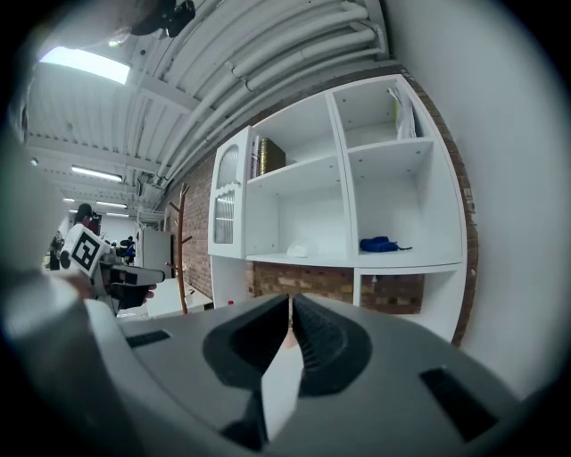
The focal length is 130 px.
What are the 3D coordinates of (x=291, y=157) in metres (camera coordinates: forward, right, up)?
(0.727, 0.013, 0.405)

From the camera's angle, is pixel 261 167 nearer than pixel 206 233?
Yes

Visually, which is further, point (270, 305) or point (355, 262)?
point (355, 262)

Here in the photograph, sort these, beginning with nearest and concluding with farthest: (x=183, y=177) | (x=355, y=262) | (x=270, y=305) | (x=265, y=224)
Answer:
(x=270, y=305) < (x=355, y=262) < (x=265, y=224) < (x=183, y=177)

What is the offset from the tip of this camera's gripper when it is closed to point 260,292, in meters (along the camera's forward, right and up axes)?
(0.766, -0.194, -0.396)

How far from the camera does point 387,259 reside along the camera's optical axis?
0.909 ft

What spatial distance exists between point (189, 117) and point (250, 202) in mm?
1341

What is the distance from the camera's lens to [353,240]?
0.322 m

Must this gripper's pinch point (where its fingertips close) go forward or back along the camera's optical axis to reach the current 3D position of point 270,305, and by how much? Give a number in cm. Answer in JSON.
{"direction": "back", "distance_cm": 2.5}

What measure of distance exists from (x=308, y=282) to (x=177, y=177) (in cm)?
315.9

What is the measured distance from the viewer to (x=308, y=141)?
0.676 m

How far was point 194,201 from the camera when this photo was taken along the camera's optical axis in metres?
1.584

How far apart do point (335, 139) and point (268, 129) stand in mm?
410

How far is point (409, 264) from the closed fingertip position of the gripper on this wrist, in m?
0.329

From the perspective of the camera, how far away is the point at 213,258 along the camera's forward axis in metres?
0.667

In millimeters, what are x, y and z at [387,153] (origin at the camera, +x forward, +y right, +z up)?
(313, 289, 219)

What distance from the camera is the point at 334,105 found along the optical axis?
369mm

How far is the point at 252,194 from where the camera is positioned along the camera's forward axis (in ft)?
1.897

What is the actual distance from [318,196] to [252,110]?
117.4cm

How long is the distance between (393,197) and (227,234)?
2.401 ft

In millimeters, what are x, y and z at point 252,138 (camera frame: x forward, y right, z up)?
(590, -180, 444)

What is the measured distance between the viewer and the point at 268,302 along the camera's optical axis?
8.6 centimetres

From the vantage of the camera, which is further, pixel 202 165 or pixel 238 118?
pixel 202 165

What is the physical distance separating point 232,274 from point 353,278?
0.676 metres

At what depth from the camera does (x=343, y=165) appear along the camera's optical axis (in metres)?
0.349

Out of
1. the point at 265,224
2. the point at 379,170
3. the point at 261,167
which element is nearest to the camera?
the point at 379,170

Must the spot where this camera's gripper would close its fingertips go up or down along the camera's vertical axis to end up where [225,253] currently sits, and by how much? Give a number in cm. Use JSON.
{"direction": "down", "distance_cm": 6.2}
